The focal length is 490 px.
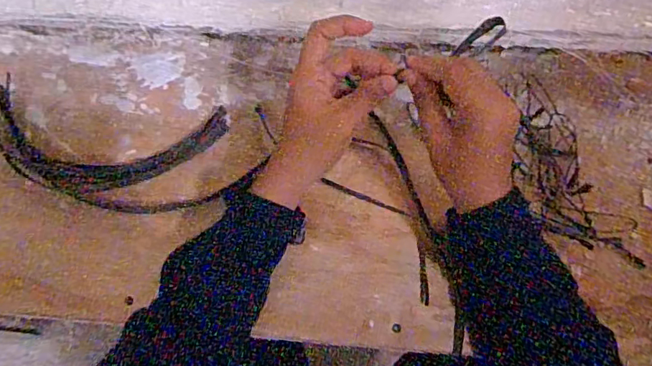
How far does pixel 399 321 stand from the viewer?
1.382ft

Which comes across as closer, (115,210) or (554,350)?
(554,350)

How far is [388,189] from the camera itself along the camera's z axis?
17.96 inches

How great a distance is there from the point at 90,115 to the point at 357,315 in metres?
0.33

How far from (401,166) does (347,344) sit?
167 millimetres

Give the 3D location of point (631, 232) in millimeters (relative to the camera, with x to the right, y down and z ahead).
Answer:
(272, 44, 438)

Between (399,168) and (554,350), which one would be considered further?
(399,168)

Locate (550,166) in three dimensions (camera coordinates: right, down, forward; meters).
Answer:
(0.210, -0.015, 0.461)

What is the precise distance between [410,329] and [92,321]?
0.28 metres

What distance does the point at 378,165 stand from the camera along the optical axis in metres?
0.46

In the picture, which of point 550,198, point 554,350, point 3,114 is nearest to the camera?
point 554,350

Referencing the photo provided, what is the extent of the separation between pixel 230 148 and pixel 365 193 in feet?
0.46

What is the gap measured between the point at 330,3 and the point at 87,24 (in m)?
0.24

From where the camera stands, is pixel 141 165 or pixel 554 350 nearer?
pixel 554 350

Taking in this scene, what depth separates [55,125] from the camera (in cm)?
49.2

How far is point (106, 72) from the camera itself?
0.51 m

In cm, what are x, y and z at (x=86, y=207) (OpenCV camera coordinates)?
(-22.7, 2.3, 46.6)

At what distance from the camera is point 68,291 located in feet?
1.46

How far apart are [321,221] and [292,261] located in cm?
4.5

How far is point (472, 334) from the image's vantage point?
412 millimetres

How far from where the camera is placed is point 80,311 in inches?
17.28

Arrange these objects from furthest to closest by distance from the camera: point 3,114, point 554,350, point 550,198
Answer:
1. point 3,114
2. point 550,198
3. point 554,350

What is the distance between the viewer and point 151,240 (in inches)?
17.85
